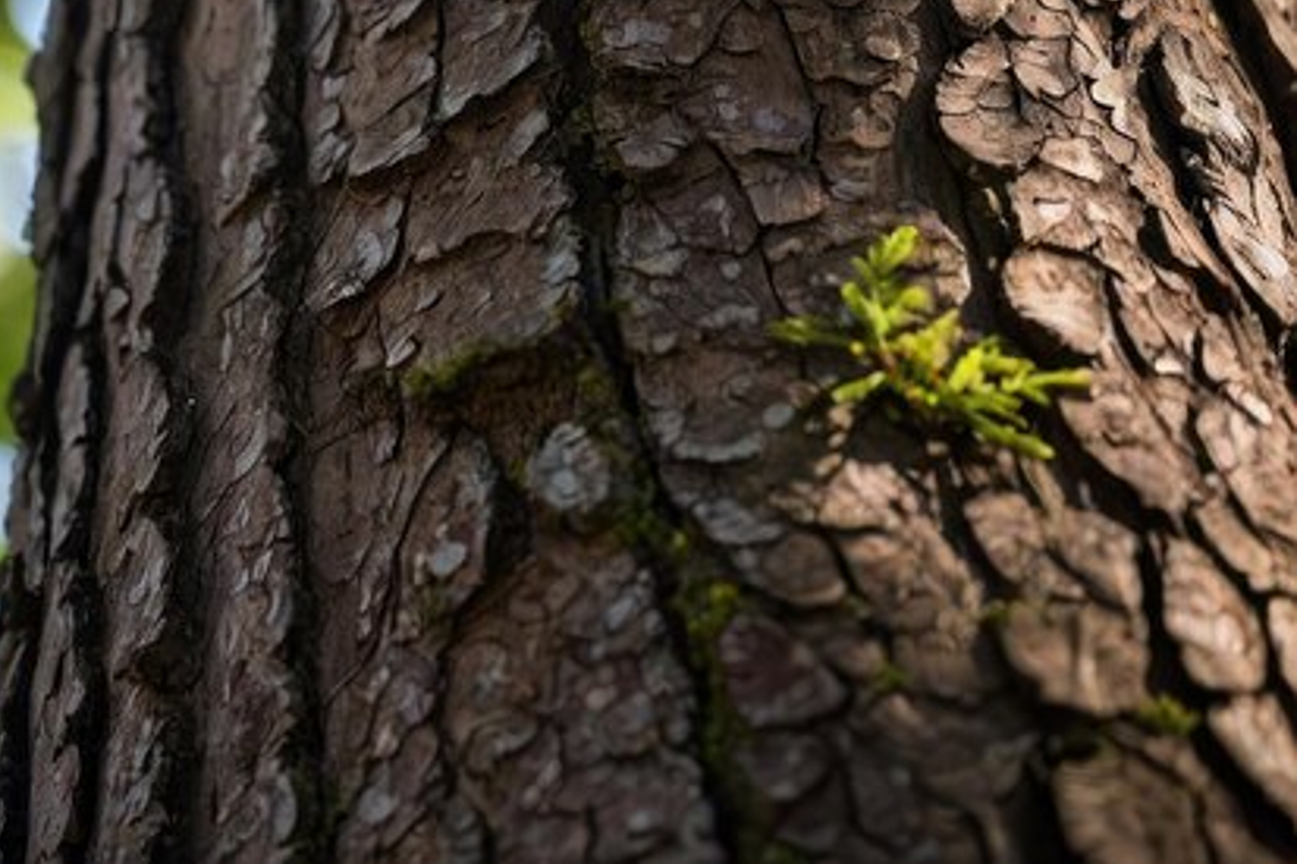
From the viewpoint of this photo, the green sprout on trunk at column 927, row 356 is 72 cm away.
